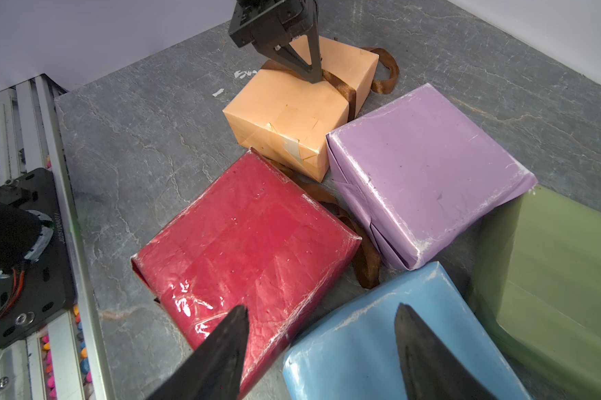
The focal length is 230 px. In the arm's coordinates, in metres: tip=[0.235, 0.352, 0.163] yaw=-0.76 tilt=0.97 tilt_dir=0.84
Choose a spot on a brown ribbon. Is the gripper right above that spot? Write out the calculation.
Brown ribbon: pixel (340, 84)
Where the gripper would land: (325, 322)
Error right in the image: about 0.019 m
Error up in the image: about 0.234 m
Image right, in the arm's axes = (cos(yaw), sin(yaw)) = (cos(-0.76), sin(-0.76)) = (0.725, -0.689)
Image up, in the arm's axes = (-sin(yaw), cos(yaw)) = (0.689, 0.725)
Move = error right * image right + error up * image up = 0.019 * (0.725, -0.689) + 0.234 * (0.689, 0.725) = (0.175, 0.157) m
Target = tip + move = (0.235, 0.352) + (0.175, 0.157) = (0.410, 0.509) m
Length of the move = sqrt(0.175^2 + 0.157^2) = 0.235 m
Lined up (within 0.02 m)? 0.235 >= 0.02, so no
